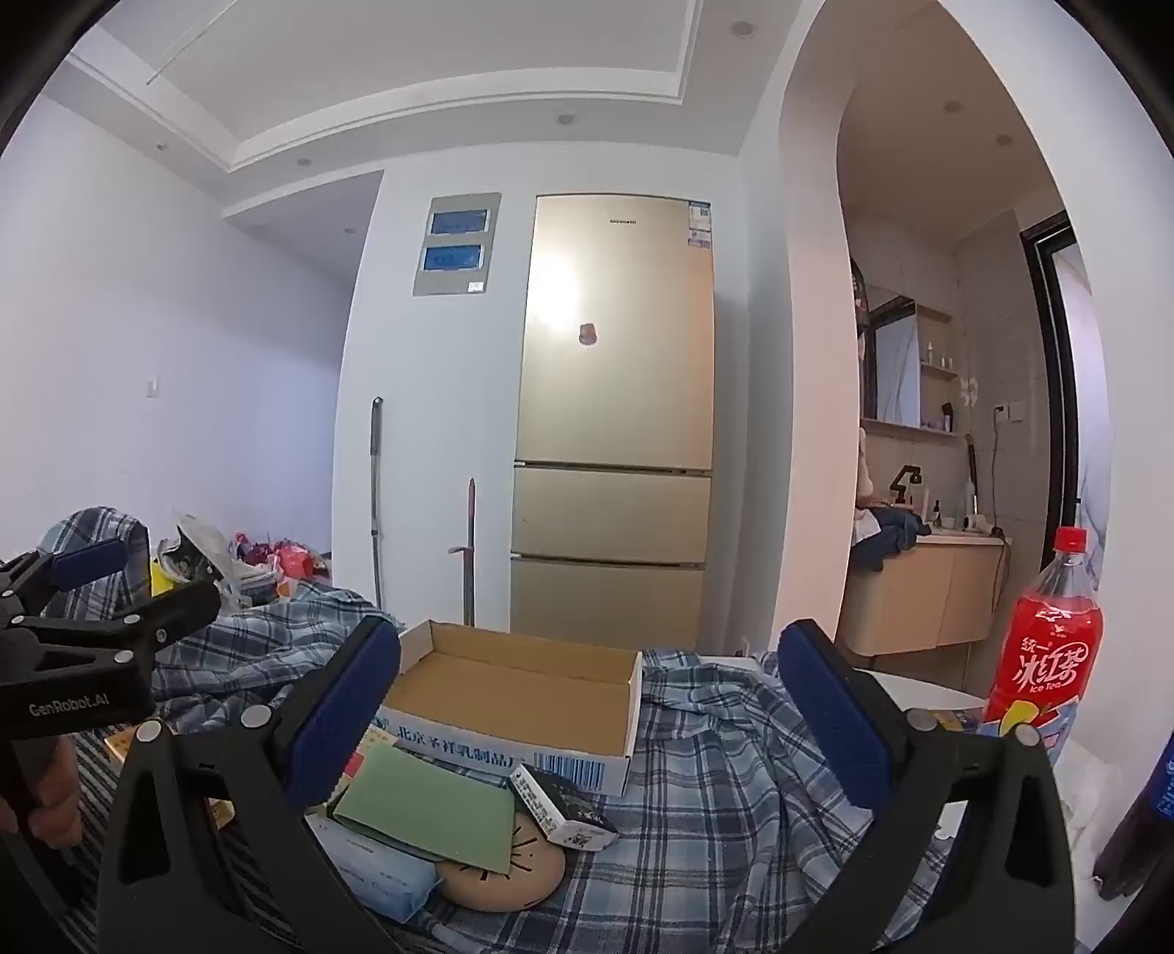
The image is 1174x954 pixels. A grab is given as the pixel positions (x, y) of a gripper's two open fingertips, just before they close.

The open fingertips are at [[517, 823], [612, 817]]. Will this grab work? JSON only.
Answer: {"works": true}

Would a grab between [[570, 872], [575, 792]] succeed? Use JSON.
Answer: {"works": false, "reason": "slips"}

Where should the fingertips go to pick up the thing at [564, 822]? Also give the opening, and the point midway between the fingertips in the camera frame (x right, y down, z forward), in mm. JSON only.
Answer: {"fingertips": [[511, 821], [602, 805]], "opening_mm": 68, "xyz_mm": [-15, 198, 224]}

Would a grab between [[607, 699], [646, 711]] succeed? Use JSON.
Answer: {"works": true}

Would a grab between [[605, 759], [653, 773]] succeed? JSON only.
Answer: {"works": false, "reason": "off_balance"}

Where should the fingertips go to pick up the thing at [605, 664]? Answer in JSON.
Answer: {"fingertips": [[604, 718], [644, 716]]}

